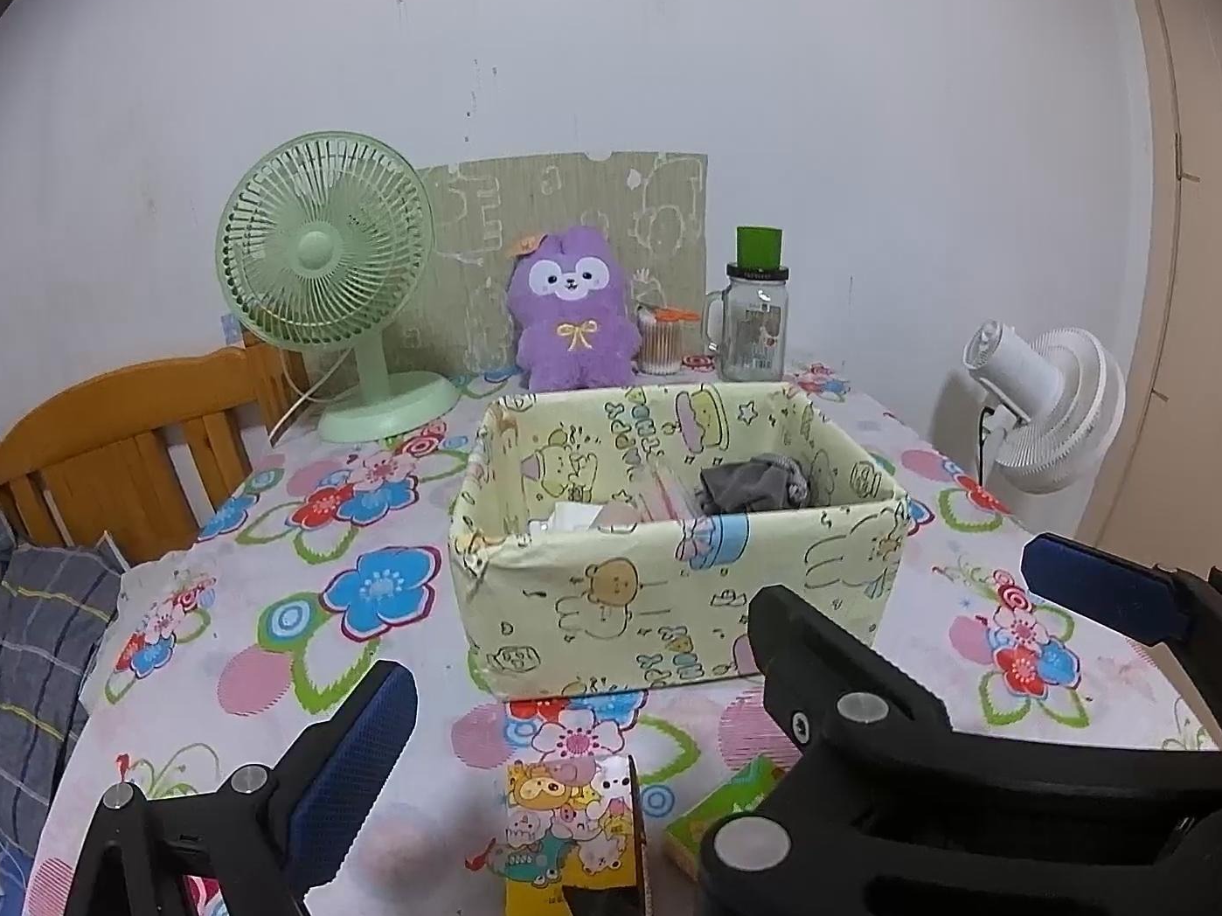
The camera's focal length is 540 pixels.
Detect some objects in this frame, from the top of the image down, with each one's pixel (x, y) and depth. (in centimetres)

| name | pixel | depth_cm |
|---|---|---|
| green electric fan | [326, 239] | 36.4 |
| purple plush toy | [566, 296] | 55.0 |
| cotton swab container | [663, 330] | 61.1 |
| glass mason jar mug | [751, 345] | 58.0 |
| white electric fan | [1058, 396] | 60.0 |
| dark gray cloth | [762, 482] | 27.1 |
| yellow cartoon box | [642, 606] | 21.2 |

